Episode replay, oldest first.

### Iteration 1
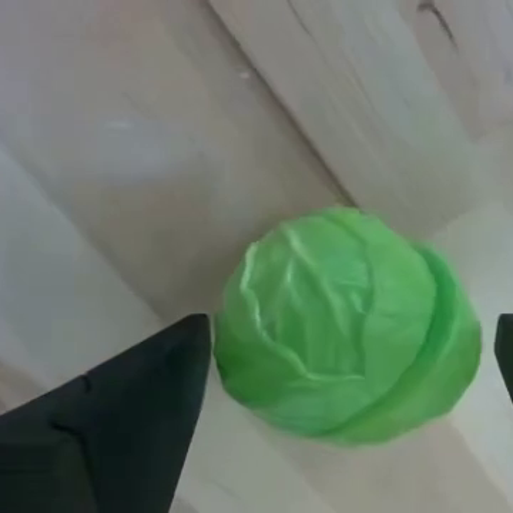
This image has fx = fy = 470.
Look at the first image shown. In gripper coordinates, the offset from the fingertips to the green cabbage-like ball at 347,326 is 0.2 in left, 0.5 in up and 0.7 in back.

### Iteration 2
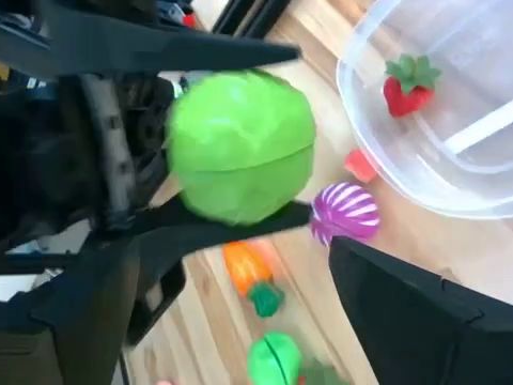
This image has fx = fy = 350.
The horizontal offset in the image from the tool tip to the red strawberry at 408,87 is 4.9 in right.
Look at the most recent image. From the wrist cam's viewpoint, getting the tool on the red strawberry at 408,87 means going up.
